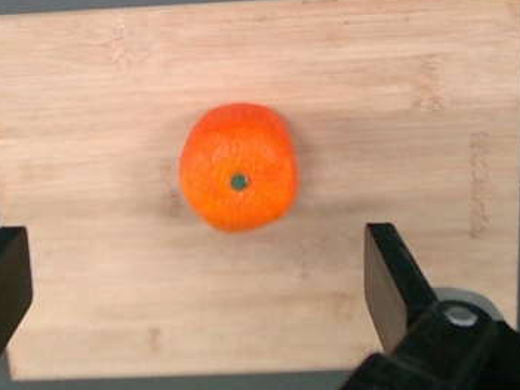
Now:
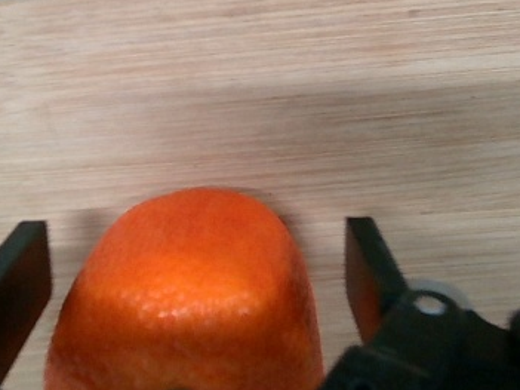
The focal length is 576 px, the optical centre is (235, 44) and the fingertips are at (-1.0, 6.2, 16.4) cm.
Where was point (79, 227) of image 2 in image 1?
[179, 123]
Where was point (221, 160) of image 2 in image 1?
[251, 91]
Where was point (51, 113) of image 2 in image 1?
[168, 65]
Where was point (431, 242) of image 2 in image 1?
[353, 134]
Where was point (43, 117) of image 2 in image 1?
[164, 67]
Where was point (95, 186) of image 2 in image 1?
[188, 102]
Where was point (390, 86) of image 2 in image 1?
[334, 57]
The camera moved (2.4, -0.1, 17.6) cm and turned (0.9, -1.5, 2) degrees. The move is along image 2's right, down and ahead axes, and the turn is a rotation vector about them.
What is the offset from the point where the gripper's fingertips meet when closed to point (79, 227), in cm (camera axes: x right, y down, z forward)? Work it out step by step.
In image 1: (179, 123)
Lens distortion: small
Corrected for the turn = (179, 123) rotated by (-0.9, 1.5, -2) degrees = (197, 134)
Shift in x = 197 - 79 = 118 px
Pixels from centre = 197 - 235 = -38 px
Depth = (focal length * move right - pixels from centre * move ahead) / shift = (576 * 2.4 - (-38) * 17.6) / 118 = (1382.4 - (-668.8)) / 118 = 2051.2 / 118 = 17.4 cm
Right of the camera = (x - centre x) * depth / focal length = (79 - 235) * 17.4 / 576 = -4.7 cm
Down from the camera = (y - centre y) * depth / focal length = (227 - 44) * 17.4 / 576 = 5.5 cm
Offset = (right, down, depth) - fingertips = (-4.7, 5.5, 17.4) - (-1.0, 6.2, 16.4) = (-3.7, -0.7, 1.0) cm
If I closed now, would that point be between the fingertips? maybe
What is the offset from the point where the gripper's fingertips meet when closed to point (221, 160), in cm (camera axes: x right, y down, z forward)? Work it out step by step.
In image 1: (251, 91)
Lens distortion: small
Corrected for the turn = (251, 91) rotated by (-0.9, 1.5, -2) degrees = (268, 99)
Shift in y = 99 - 160 = -61 px
Pixels from centre = 99 - 44 = 55 px
Depth = (focal length * move down - pixels from centre * move ahead) / shift = (576 * (-0.1) - 55 * 17.6) / (-61) = (-57.6 - 968) / (-61) = -1025.6 / (-61) = 16.8 cm
Right of the camera = (x - centre x) * depth / focal length = (221 - 235) * 16.8 / 576 = -0.4 cm
Down from the camera = (y - centre y) * depth / focal length = (160 - 44) * 16.8 / 576 = 3.4 cm
Offset = (right, down, depth) - fingertips = (-0.4, 3.4, 16.8) - (-1.0, 6.2, 16.4) = (0.6, -2.8, 0.4) cm
If I closed now, would that point be between the fingertips? no
